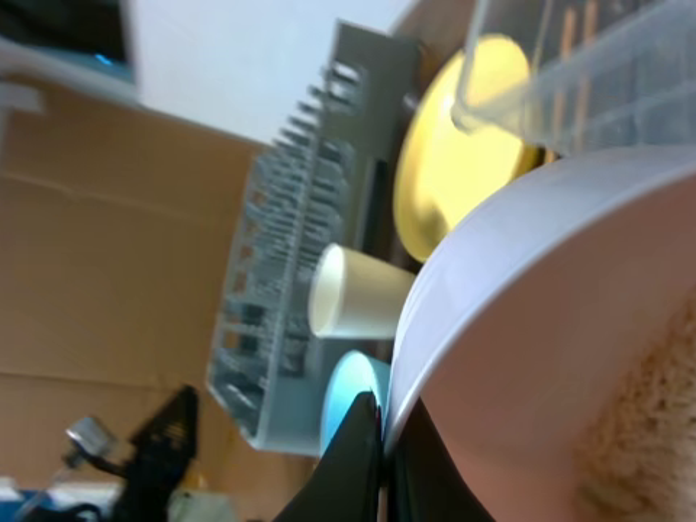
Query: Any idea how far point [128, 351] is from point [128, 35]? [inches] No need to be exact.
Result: Approximately 24 in.
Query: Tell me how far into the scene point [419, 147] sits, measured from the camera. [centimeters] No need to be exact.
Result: Approximately 46 cm.
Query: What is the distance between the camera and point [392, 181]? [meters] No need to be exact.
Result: Approximately 0.51 m.
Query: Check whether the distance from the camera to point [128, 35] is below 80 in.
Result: Yes.
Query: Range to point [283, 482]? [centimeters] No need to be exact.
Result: Approximately 67 cm.
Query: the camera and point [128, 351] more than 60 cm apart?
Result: Yes.
